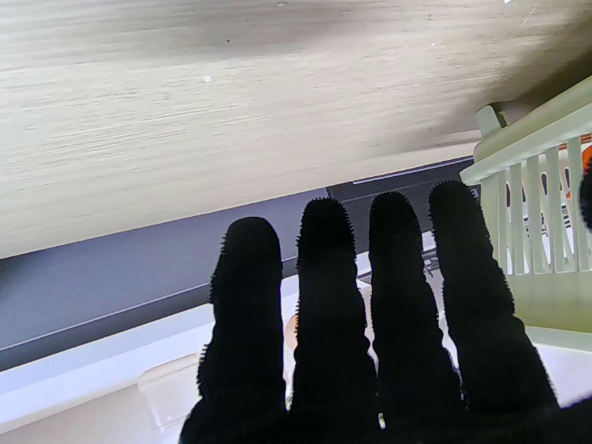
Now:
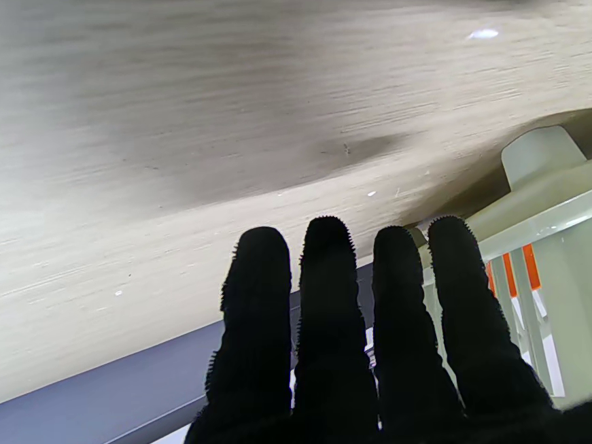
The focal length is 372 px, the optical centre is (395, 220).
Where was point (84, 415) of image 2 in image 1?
[142, 272]
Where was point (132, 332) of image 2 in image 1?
[199, 176]
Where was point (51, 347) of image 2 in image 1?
[125, 162]
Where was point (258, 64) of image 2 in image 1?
out of view
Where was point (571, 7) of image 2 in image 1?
out of view
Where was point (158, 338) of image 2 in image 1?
[218, 201]
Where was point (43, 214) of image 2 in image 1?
out of view
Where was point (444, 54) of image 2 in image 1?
out of view
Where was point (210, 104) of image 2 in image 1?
out of view
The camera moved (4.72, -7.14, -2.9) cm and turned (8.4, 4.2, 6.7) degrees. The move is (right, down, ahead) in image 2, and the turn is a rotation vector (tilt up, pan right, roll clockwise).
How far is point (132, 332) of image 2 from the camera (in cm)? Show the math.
Same point in image 1: (199, 176)
Lens distortion: small
Without the rotation = (199, 176) rotated by (-8.4, -4.2, -6.7) degrees = (162, 256)
Parallax in y = 256 − 332 = -76 px
Pixels from centre = 256 − 220 = 36 px
Depth = (focal length × move down − pixels from centre × move ahead) / parallax = (372 × (-7.14) − 36 × (-2.9)) / (-76) = (-2656.08 − (-104.4)) / (-76) = -2551.68 / (-76) = 33.6 cm
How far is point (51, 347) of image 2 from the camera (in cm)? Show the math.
Same point in image 1: (125, 162)
Lens distortion: small
Without the rotation = (125, 162) rotated by (-8.4, -4.2, -6.7) degrees = (81, 250)
Parallax in y = 250 − 347 = -97 px
Pixels from centre = 250 − 220 = 30 px
Depth = (focal length × move down − pixels from centre × move ahead) / parallax = (372 × (-7.14) − 30 × (-2.9)) / (-97) = (-2656.08 − (-87)) / (-97) = -2569.08 / (-97) = 26.5 cm
